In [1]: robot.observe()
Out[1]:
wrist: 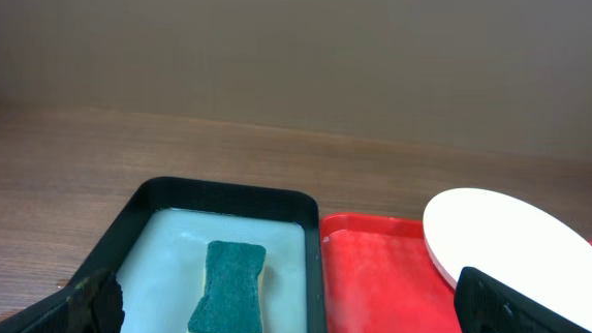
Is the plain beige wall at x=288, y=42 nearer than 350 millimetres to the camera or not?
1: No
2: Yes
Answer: 1
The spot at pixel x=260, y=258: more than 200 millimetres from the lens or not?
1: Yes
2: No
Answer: 1
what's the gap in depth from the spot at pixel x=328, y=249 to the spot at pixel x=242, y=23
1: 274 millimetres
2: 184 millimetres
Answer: 2
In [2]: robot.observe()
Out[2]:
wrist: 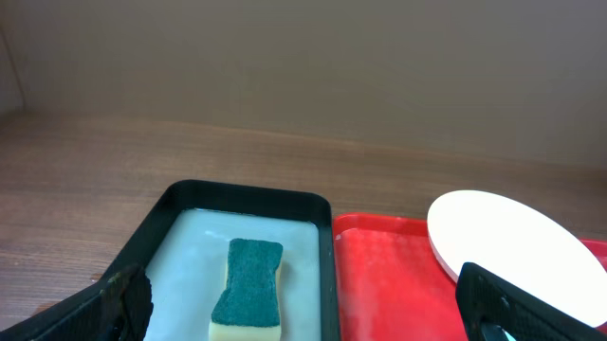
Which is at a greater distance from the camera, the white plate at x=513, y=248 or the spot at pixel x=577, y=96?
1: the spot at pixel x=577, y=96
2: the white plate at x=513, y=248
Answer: 1
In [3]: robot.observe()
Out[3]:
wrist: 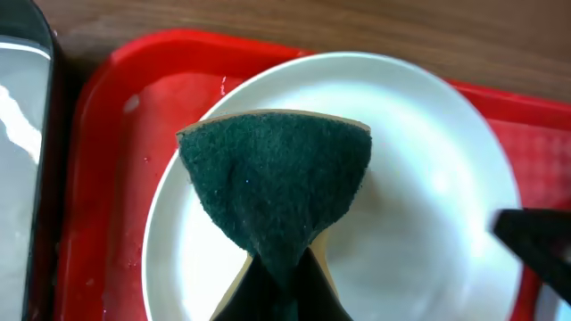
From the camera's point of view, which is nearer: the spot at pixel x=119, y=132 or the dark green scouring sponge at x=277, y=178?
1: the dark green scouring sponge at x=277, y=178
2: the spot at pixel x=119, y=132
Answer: 1
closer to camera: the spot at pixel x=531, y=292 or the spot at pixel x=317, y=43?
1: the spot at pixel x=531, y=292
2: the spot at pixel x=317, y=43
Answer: 2
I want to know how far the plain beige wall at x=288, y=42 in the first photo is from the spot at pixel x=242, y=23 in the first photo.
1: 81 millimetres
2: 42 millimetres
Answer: 1
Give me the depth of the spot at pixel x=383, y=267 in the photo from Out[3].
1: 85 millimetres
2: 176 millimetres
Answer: 2
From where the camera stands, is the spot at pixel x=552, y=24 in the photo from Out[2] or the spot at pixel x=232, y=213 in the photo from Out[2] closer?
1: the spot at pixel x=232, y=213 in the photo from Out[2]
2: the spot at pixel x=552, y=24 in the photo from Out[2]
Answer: 1
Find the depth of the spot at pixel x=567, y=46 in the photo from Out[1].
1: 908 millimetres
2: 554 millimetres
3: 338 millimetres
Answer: 2
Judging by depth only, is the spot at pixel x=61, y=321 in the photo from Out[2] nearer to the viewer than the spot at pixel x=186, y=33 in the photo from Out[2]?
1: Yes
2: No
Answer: 1
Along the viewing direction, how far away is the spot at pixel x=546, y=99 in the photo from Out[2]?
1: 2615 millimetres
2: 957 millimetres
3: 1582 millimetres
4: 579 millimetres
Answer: 4
